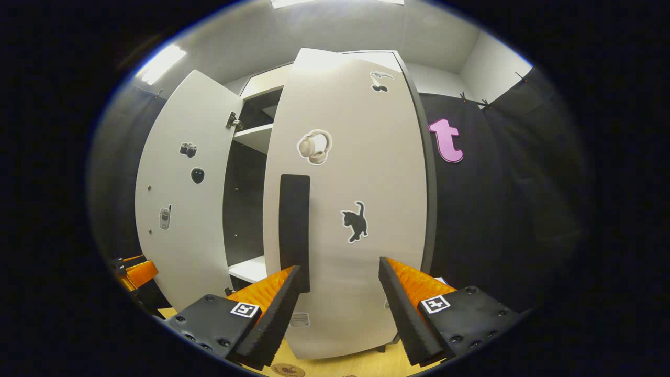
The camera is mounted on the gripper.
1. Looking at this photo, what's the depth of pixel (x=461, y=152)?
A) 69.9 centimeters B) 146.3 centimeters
A
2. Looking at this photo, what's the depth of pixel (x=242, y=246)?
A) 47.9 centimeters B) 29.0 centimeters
A
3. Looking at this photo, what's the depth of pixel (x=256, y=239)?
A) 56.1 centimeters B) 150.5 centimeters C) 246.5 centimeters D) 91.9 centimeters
A
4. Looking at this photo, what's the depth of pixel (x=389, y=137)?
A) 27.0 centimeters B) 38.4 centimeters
A
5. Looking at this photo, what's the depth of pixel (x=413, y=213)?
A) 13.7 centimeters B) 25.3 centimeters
B
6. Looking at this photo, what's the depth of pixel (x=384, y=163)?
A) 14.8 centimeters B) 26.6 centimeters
B
